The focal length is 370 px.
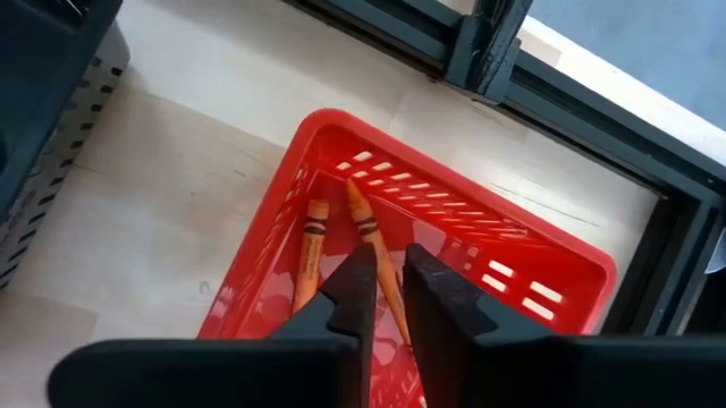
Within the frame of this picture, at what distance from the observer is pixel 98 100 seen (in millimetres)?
121

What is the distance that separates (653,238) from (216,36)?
22.8 cm

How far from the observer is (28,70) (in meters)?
0.128

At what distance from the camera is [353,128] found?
0.333ft

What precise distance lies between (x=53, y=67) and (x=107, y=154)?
0.110 ft

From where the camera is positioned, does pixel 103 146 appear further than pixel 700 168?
No

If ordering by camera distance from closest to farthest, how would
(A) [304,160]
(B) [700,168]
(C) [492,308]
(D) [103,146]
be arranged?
(C) [492,308] → (A) [304,160] → (D) [103,146] → (B) [700,168]

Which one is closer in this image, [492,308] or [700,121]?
[492,308]

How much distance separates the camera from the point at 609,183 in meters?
0.186

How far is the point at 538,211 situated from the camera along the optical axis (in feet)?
0.587

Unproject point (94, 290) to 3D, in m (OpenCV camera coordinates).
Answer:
(-0.105, 0.035, 0.144)

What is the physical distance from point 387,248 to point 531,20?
124mm

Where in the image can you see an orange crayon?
(374,244)

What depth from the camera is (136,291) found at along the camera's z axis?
0.484 ft

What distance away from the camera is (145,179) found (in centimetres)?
14.4

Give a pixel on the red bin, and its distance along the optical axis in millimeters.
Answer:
(545, 266), 142 millimeters

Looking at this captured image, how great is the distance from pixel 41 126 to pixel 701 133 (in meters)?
0.282

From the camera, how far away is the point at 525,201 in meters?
0.177

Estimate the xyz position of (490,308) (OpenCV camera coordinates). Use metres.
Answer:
(0.024, 0.020, 0.069)
